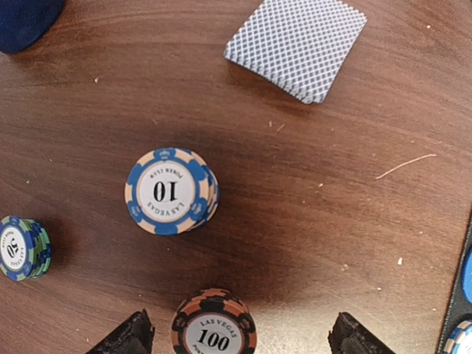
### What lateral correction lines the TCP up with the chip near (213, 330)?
left 12mm

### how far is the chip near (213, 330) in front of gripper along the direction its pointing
9mm

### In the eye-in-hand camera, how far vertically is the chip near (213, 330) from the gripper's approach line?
down 13mm

